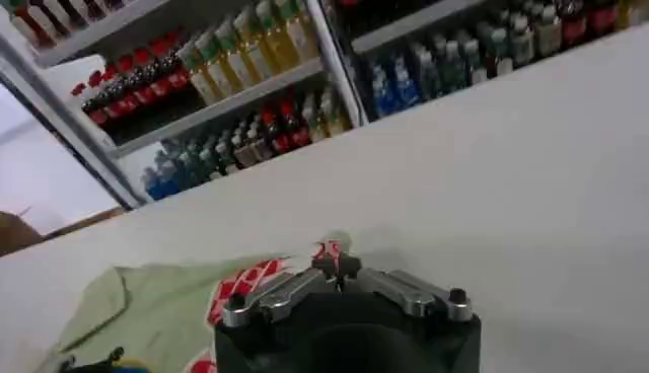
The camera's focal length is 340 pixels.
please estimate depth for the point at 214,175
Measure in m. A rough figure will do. 1.31 m.
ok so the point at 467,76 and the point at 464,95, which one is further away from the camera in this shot Farther: the point at 467,76
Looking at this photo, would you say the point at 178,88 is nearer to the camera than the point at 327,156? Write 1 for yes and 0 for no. 0
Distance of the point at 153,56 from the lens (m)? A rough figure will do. The camera is 1.10 m from the point at 153,56.
